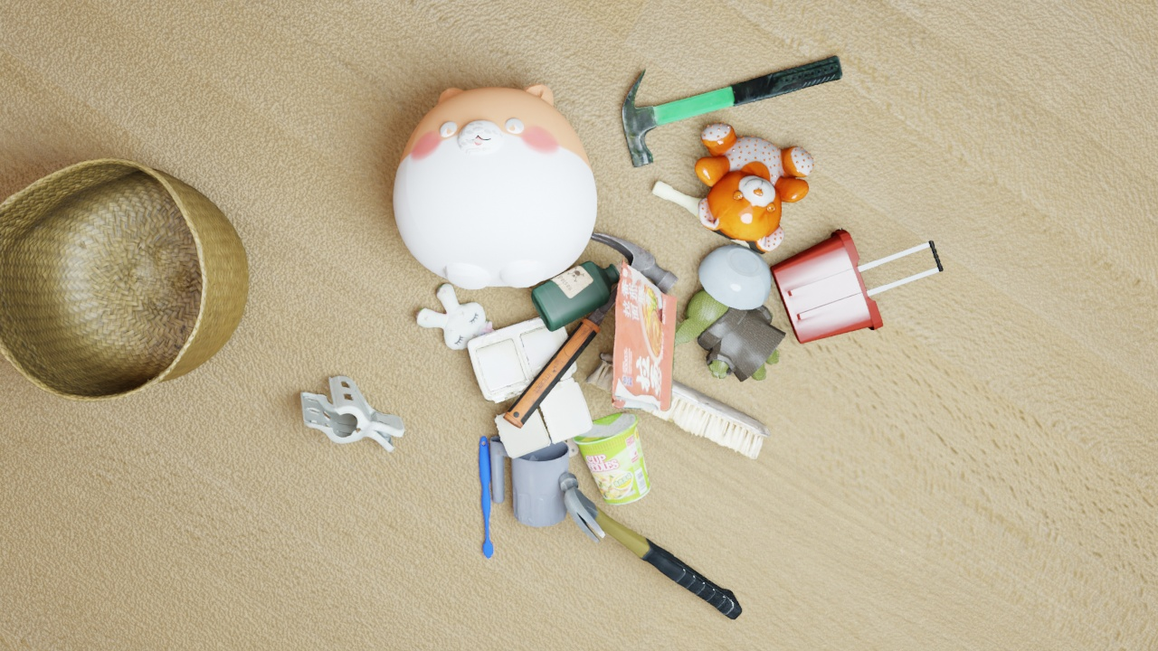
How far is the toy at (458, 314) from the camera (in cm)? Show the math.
Endpoints: (437, 289), (491, 331)
Physical span ~ 9.9 cm
Apparent span = sqrt((491 - 437)**2 + (331 - 289)**2) = 68 px
Focal length ~ 830 px
Distance from the camera = focal length * physical span / apparent span = 830 * 9.9 / 68 = 120.8 cm
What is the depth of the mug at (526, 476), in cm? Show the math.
Endpoints: (541, 448), (541, 527)
Physical span ~ 11.4 cm
Apparent span = 527 - 448 = 79 px
Distance from the camera = focal length * physical span / apparent span = 830 * 11.4 / 79 = 119.8 cm
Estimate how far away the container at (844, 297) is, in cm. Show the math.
Endpoints: (783, 306), (935, 250)
Physical span ~ 22.4 cm
Apparent span = sqrt((935 - 783)**2 + (306 - 250)**2) = 162 px
Distance from the camera = focal length * physical span / apparent span = 830 * 22.4 / 162 = 114.8 cm
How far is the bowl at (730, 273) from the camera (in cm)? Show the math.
Endpoints: (698, 277), (771, 277)
Physical span ~ 10.2 cm
Apparent span = 771 - 698 = 73 px
Distance from the camera = focal length * physical span / apparent span = 830 * 10.2 / 73 = 116.0 cm
